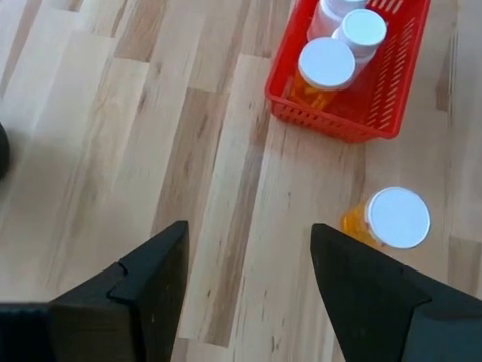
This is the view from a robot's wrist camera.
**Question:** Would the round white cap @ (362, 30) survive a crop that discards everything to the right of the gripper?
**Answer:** No

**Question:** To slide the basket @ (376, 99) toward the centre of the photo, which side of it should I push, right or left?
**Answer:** Right

